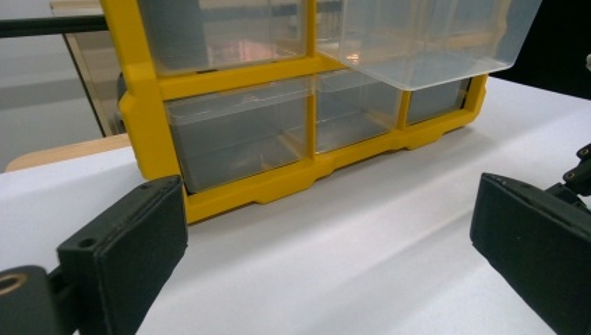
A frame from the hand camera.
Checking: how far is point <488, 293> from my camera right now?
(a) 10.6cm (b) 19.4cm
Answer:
(b) 19.4cm
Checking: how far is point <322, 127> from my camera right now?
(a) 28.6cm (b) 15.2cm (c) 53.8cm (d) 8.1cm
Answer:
(a) 28.6cm
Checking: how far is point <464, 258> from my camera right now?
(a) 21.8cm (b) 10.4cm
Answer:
(a) 21.8cm
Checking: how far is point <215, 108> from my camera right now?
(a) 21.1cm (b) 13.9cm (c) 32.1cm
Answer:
(a) 21.1cm
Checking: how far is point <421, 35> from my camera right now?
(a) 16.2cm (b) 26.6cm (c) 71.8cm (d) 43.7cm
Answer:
(a) 16.2cm
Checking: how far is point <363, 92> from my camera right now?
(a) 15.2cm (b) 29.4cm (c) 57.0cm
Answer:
(b) 29.4cm
